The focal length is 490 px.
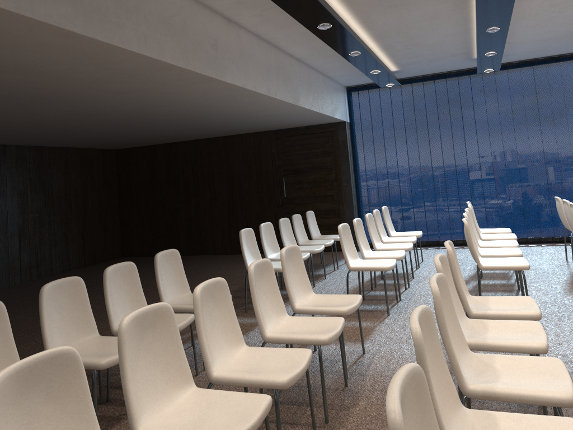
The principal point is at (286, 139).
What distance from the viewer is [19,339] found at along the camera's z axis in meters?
5.15

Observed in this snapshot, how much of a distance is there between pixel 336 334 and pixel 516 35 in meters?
5.42

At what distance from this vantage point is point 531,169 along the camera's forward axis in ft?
27.6

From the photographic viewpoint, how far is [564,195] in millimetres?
8153

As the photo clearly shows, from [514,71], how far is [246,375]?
7768mm

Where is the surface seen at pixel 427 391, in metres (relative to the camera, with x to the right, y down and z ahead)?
(0.40, 0.70, 1.37)

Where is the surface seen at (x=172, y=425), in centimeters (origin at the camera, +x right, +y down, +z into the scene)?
(-47, 117, 201)

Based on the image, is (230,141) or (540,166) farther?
(230,141)

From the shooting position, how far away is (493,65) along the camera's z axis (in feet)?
24.8

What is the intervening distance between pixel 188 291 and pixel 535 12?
4.98m

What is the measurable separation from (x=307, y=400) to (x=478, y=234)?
3960 millimetres

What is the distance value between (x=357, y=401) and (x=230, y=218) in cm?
725

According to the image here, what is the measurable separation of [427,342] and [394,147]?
7558 millimetres

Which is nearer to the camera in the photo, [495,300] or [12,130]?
[495,300]

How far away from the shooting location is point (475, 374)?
228 centimetres

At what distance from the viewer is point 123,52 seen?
3626 mm

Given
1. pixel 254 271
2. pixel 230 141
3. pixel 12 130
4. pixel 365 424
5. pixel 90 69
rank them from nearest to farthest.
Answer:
pixel 365 424 → pixel 254 271 → pixel 90 69 → pixel 12 130 → pixel 230 141

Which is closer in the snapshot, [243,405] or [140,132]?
[243,405]

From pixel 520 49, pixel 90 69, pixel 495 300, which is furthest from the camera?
pixel 520 49

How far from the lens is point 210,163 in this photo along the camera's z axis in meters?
10.4

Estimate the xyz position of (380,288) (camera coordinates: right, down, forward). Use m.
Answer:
(1.17, 1.85, 6.06)

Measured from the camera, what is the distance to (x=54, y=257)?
9.38m

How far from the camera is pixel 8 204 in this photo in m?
8.59
